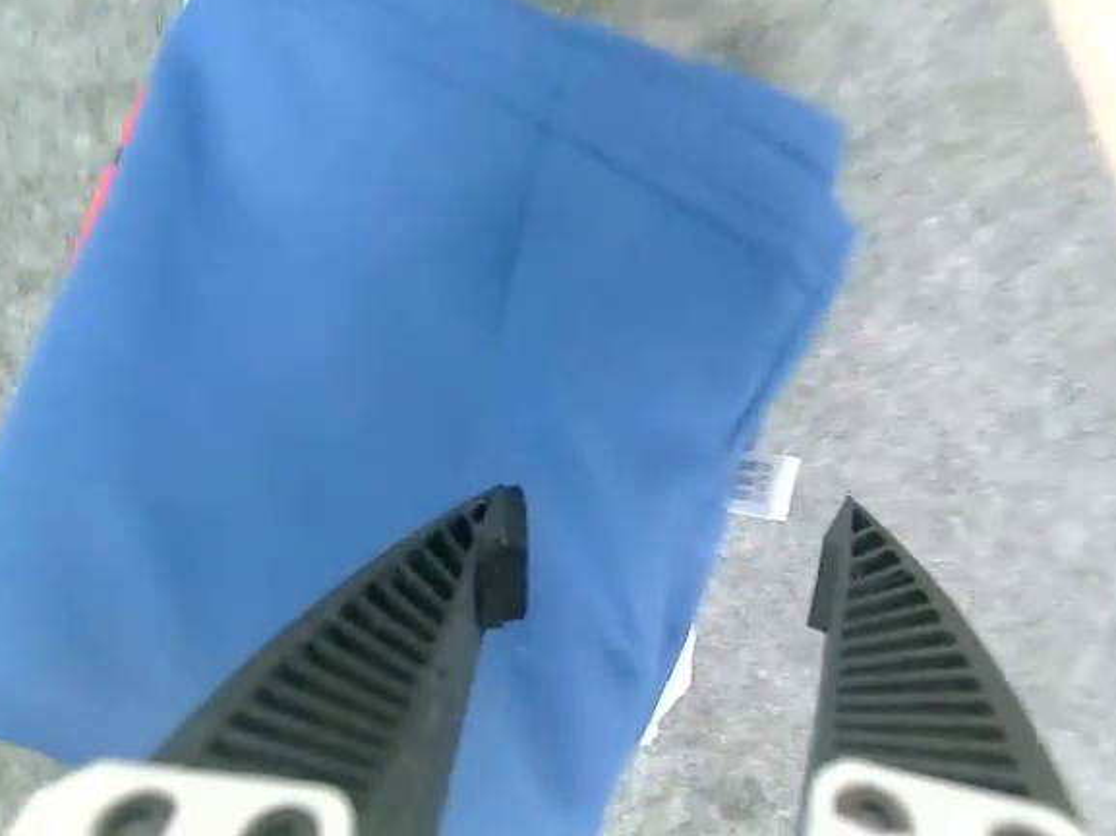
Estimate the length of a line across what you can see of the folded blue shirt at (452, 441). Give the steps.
Physical span ≈ 13.8 cm
Opposite edges: (67, 278), (715, 554)
Span in the image = √((715 - 67)² + (554 - 278)²) = 704 px
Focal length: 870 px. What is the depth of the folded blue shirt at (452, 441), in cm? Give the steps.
Distance from the camera = focal length × physical span / span in the image = 870 × 13.8 / 704 = 17.1 cm
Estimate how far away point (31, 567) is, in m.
0.163
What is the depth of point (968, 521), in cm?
26.6
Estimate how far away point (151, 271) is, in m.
0.166
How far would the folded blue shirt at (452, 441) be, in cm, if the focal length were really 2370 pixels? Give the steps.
Distance from the camera = focal length × physical span / span in the image = 2370 × 13.8 / 704 = 46.5 cm
